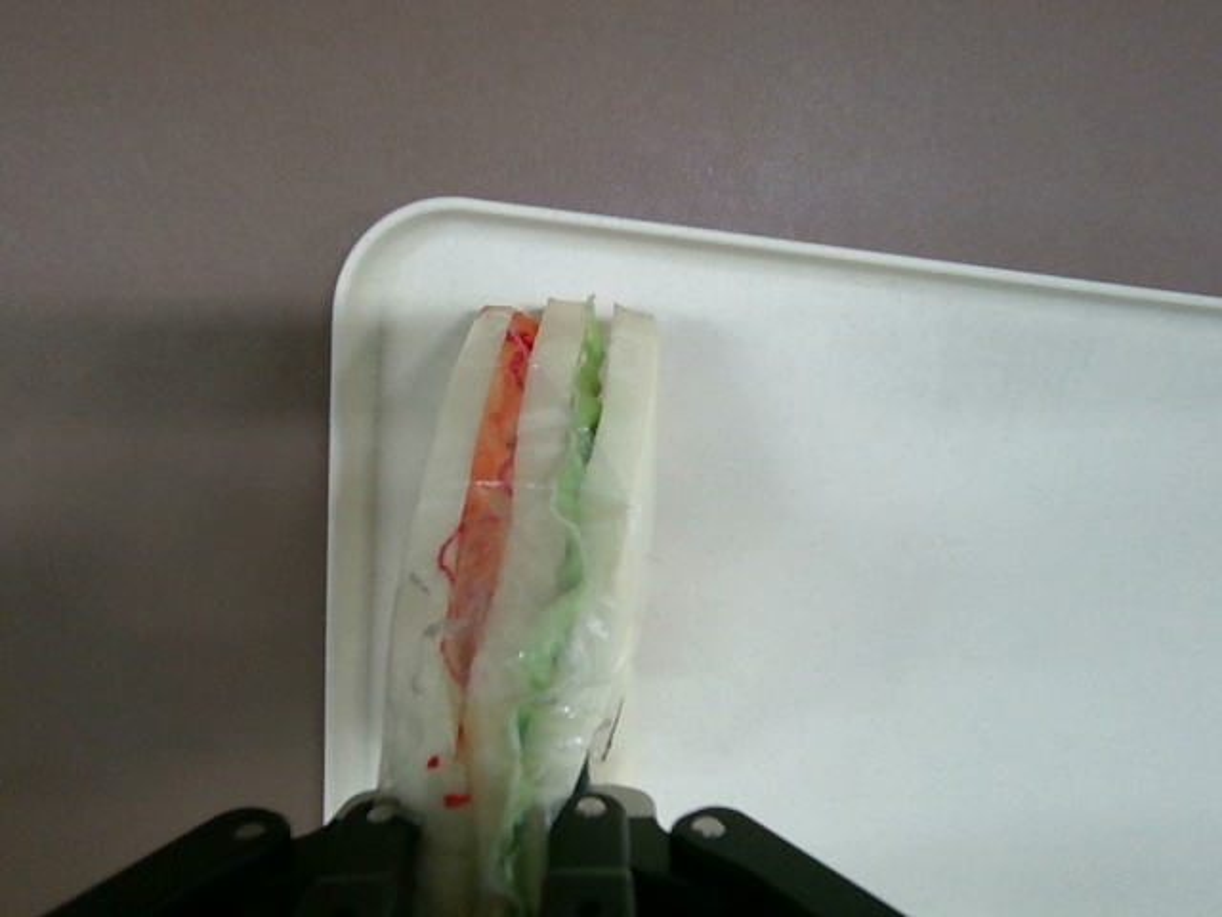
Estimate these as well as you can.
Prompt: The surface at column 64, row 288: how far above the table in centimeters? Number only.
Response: 0.0

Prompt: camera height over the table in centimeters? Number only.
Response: 23.3

